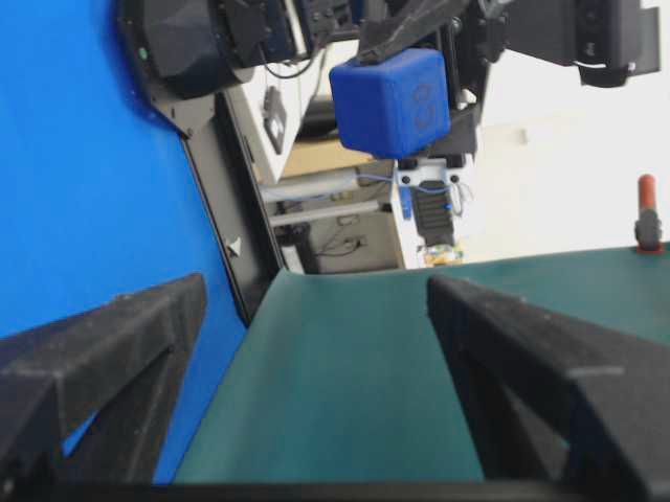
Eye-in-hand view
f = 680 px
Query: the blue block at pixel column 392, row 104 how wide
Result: 5.2 cm
